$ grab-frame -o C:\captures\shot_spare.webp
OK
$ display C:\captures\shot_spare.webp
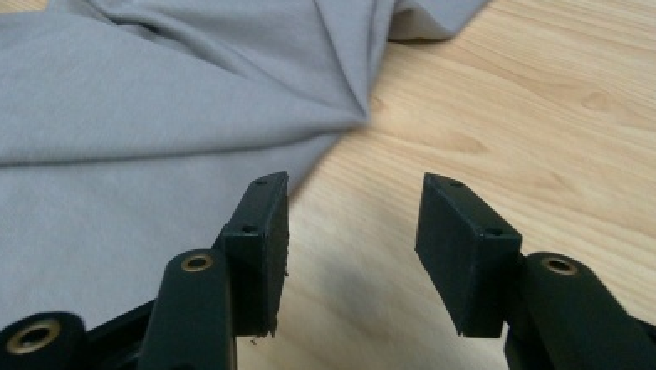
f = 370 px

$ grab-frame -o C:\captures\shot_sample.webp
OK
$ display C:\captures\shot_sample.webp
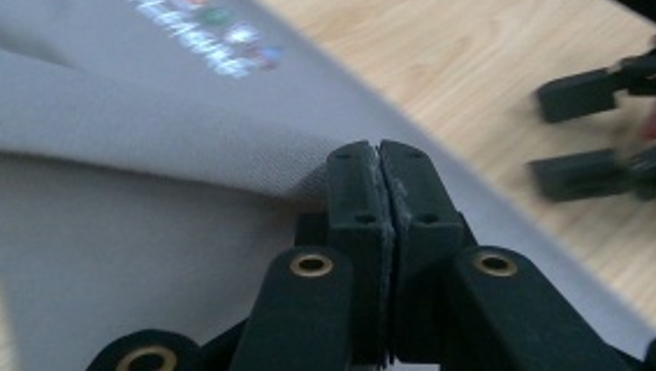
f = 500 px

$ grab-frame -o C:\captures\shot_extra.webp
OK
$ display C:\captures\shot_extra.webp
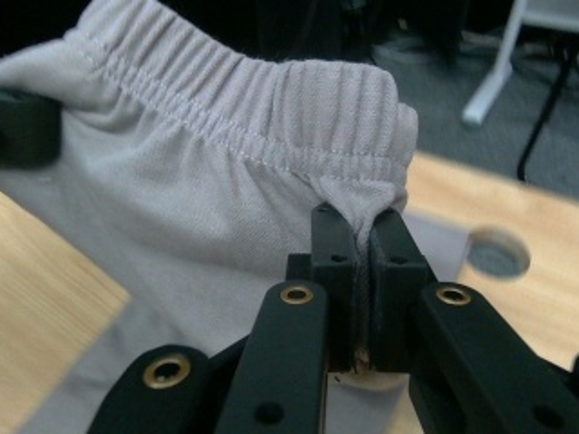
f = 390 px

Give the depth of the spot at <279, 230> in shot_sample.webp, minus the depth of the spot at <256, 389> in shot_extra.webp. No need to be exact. 17 centimeters.
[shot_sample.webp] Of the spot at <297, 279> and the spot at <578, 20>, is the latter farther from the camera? Yes.
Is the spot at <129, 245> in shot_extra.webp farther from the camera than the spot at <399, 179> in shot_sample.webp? Yes.
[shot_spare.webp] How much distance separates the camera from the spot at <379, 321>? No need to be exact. 12 centimeters.
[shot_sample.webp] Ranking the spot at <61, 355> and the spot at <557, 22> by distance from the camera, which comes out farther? The spot at <557, 22>.
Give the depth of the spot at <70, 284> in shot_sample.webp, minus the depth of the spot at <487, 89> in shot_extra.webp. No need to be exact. -134 centimeters.
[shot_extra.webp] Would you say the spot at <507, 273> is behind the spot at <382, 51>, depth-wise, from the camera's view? No.
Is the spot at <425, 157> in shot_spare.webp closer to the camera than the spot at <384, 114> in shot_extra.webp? No.
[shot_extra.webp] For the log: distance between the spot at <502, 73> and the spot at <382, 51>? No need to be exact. 58 centimeters.
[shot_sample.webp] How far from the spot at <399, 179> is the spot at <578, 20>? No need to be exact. 33 centimeters.
